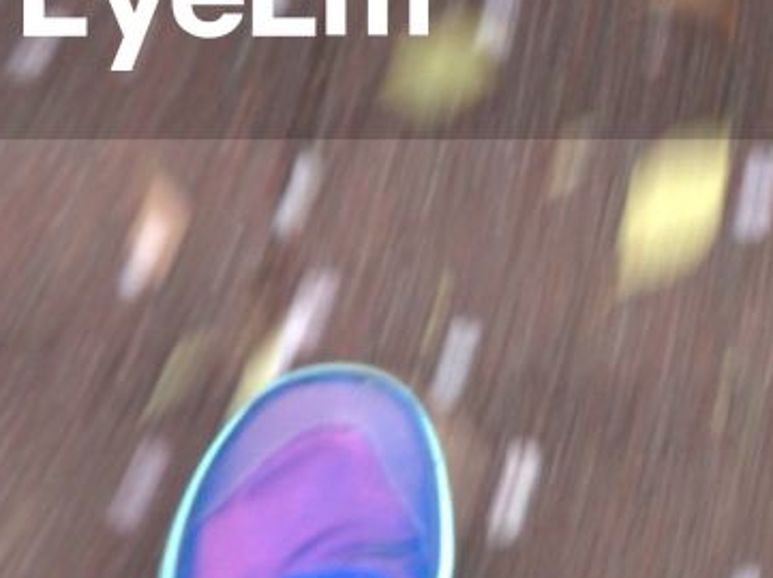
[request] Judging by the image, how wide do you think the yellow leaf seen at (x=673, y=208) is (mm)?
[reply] 39 mm
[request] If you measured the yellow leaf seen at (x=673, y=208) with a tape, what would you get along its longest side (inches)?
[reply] 2.9 in
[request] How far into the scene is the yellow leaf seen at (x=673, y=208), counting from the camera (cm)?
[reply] 130.5 cm
